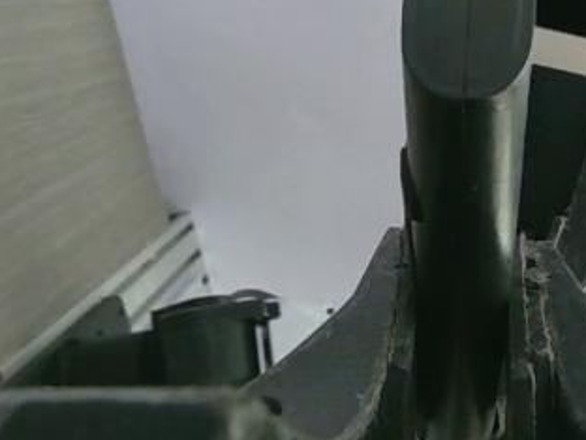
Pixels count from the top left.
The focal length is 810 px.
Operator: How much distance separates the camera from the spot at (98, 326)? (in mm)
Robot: 680 millimeters
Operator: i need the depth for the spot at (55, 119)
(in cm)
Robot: 67.9 centimeters
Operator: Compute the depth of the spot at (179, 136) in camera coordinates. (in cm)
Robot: 87.5 centimeters
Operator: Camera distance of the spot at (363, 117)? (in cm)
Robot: 83.8 centimeters
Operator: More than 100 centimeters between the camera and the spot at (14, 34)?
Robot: nope
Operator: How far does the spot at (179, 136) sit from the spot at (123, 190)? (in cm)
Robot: 12.3 centimeters
